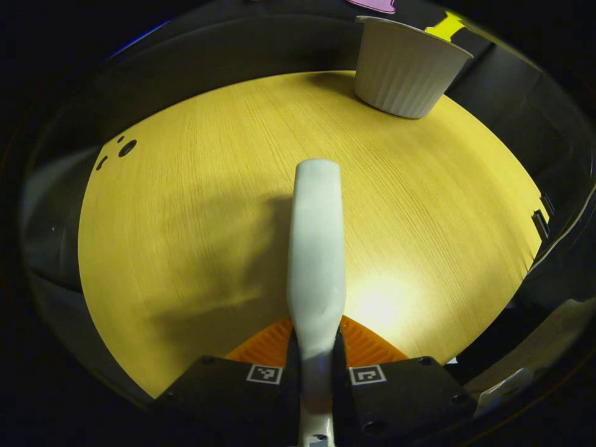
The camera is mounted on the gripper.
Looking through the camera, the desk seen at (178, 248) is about 191 mm away.
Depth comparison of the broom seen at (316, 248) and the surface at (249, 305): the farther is the surface at (249, 305).
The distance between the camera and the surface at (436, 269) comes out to 185 mm.
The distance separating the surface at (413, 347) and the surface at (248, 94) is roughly 511 mm.
